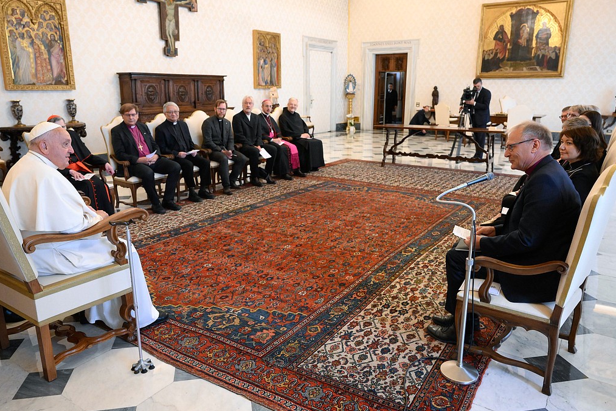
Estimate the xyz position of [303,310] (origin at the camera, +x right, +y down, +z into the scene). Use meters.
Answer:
(-0.04, 0.75, 3.25)

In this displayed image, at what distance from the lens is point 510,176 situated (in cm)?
818

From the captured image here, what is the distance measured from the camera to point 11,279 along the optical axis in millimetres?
2470

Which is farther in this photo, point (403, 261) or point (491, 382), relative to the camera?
point (403, 261)

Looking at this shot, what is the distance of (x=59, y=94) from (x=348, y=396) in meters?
7.61

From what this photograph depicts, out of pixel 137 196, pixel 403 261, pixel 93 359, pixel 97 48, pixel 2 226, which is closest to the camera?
pixel 2 226

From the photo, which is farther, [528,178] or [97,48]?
[97,48]

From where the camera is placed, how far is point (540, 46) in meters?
12.6

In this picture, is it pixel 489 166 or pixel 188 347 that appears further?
pixel 489 166

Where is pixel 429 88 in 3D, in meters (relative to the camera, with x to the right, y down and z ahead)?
(3.97, -3.81, 14.71)

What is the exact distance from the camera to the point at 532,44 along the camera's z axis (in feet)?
41.6

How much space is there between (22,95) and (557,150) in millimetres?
7829

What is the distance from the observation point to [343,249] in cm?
440

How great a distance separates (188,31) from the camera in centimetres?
993

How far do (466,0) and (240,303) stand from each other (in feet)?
43.9

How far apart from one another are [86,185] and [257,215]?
1916 mm

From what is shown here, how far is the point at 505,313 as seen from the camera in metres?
2.41

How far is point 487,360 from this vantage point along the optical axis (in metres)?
2.67

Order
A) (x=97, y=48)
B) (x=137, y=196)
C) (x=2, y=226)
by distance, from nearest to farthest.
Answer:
(x=2, y=226), (x=137, y=196), (x=97, y=48)

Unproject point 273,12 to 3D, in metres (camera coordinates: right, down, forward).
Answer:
(-0.95, -5.30, 12.32)

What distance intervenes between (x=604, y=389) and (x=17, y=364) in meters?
3.29

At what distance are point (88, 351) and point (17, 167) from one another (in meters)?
1.18

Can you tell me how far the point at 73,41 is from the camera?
7.82 meters
